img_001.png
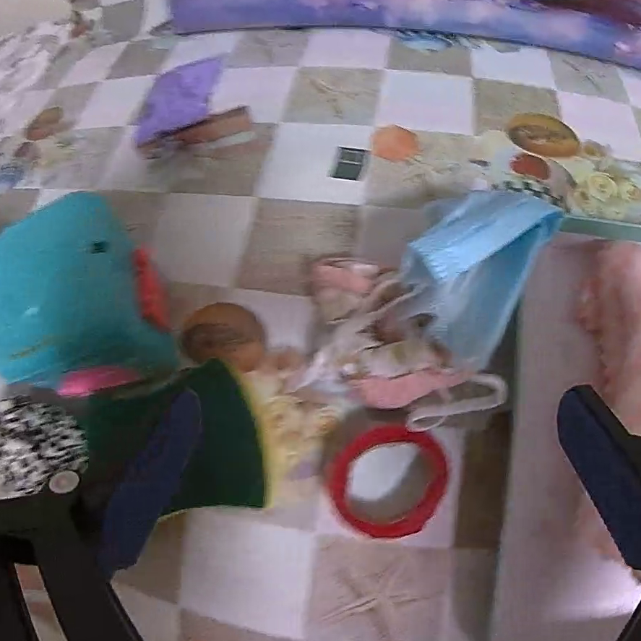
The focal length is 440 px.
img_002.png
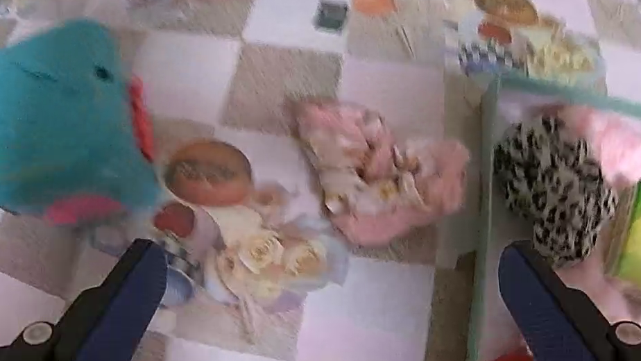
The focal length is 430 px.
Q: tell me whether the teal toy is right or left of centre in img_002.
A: left
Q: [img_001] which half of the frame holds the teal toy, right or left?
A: left
